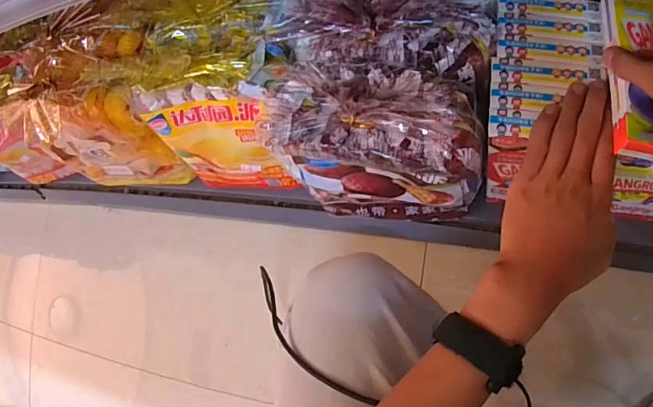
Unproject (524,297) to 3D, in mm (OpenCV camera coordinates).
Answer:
(126, 59, 285)

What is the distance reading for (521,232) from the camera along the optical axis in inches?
12.25

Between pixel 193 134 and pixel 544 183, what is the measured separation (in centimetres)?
32.9

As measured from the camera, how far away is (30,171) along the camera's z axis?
65.1 cm

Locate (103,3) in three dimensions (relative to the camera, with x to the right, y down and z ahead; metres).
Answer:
(-0.233, -0.208, 0.426)

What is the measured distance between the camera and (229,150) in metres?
0.478

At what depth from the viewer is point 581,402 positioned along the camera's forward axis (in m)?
0.560

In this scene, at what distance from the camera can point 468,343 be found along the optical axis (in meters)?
0.283

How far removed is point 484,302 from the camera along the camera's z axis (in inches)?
11.65

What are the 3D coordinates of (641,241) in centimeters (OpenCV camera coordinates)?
(32.6, 3.0, 42.4)

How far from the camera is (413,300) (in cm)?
43.6

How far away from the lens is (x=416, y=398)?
0.885 feet

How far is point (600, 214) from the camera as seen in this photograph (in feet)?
0.967
